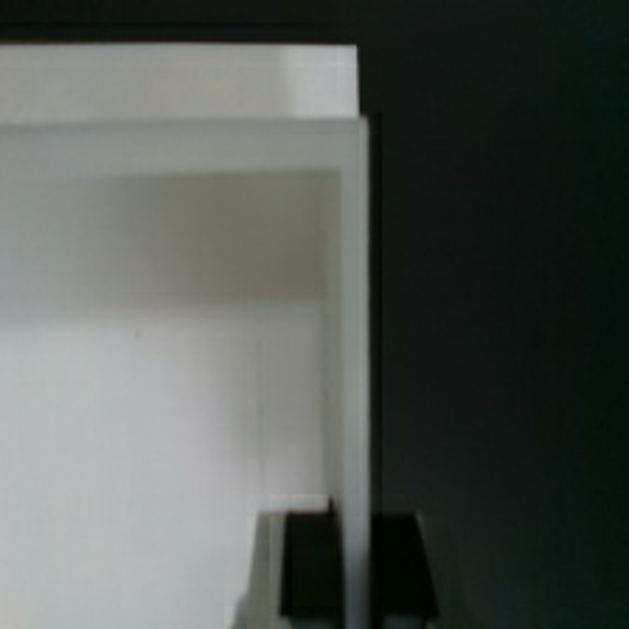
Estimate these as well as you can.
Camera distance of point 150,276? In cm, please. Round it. Around 13 centimetres.
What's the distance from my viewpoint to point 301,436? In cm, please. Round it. The camera is 14 centimetres from point 301,436.
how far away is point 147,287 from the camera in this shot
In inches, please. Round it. Approximately 5 inches.
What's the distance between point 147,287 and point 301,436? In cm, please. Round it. 5 centimetres or so.
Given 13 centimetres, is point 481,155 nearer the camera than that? No
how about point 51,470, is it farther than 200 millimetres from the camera No
